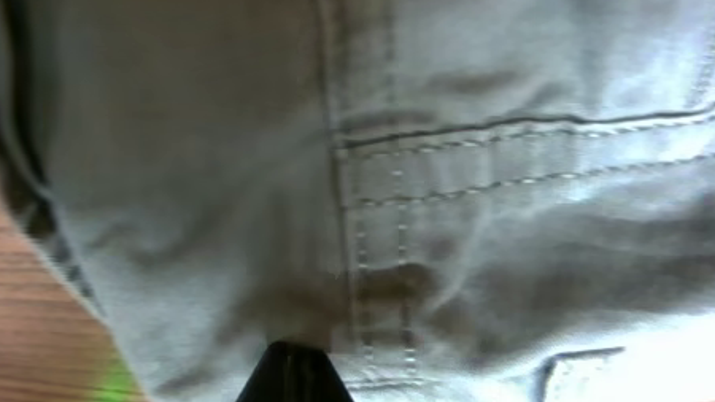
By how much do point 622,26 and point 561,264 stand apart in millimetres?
49

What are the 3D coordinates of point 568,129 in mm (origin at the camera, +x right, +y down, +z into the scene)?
(36, -12, 93)

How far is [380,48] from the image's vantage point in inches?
3.23

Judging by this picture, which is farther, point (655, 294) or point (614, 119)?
point (655, 294)

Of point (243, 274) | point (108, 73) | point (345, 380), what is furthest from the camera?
point (345, 380)

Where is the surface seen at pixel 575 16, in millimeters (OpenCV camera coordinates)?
(33, -28, 83)

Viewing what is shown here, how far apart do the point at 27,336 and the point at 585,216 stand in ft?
0.426

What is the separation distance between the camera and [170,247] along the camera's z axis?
10.1cm

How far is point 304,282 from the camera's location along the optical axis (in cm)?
10.7

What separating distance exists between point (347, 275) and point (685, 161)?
65 mm

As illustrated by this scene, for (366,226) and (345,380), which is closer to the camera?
(366,226)

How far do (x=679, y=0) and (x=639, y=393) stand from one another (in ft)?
0.347

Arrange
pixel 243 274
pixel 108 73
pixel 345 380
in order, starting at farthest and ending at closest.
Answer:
pixel 345 380
pixel 243 274
pixel 108 73

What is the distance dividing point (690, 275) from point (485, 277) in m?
0.042

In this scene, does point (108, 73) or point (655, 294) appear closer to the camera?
point (108, 73)

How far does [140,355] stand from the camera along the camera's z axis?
11.9 centimetres

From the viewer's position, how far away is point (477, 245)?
0.106 m

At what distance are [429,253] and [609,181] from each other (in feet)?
0.115

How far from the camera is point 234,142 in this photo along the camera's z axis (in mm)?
88

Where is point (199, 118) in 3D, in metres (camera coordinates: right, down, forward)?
(-0.027, -0.014, 0.085)

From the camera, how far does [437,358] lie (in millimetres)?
125

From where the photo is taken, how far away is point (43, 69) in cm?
7.8

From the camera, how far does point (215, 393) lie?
0.424 feet
